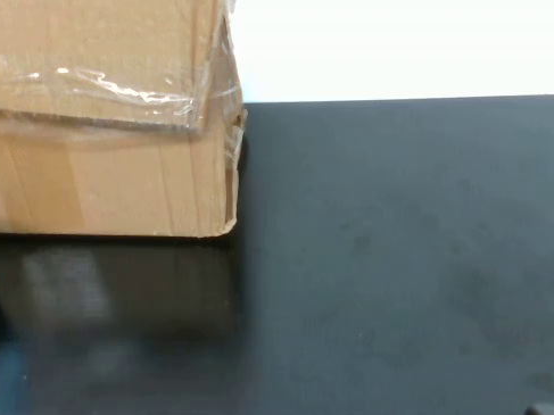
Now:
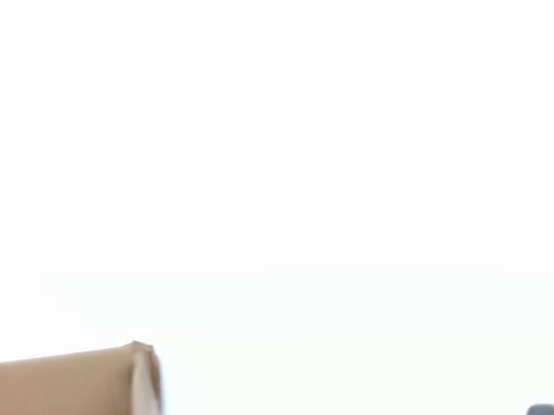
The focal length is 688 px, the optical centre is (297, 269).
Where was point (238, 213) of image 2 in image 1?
out of view
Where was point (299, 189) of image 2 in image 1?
out of view
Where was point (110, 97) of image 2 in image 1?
out of view
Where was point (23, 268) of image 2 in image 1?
out of view
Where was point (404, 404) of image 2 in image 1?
[524, 33]
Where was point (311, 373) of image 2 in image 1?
out of view
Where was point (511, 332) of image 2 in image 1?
out of view
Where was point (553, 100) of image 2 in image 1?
out of view
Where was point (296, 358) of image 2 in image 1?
out of view
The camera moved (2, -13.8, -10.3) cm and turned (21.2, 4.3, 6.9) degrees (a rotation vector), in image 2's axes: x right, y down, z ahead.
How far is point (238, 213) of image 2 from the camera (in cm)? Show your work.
In image 1: out of view, so can't triangulate
Depth by eye ≈ 66.4 cm
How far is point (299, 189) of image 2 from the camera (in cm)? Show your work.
In image 1: out of view, so can't triangulate
Depth by eye ≈ 66.6 cm
